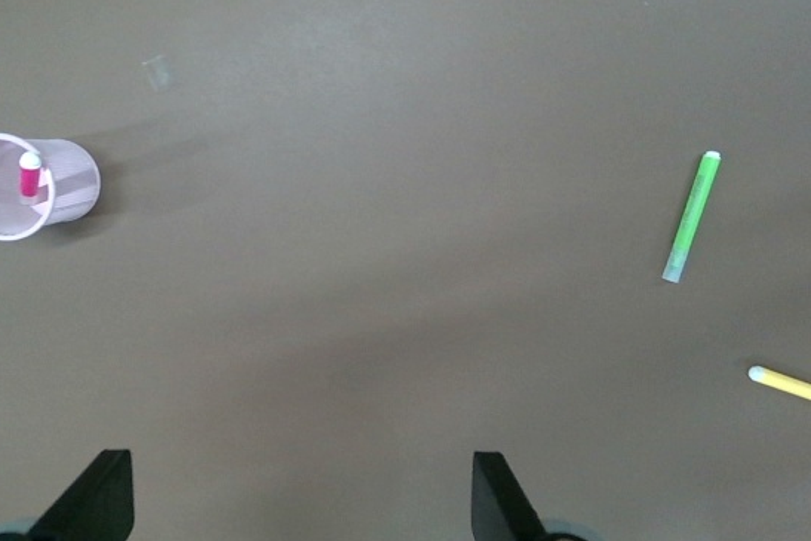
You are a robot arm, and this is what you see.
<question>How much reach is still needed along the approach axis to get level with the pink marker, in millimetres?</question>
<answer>305</answer>
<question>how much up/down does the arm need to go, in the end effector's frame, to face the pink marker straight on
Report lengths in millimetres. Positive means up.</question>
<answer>100</answer>
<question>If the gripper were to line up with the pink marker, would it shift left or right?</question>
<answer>left</answer>
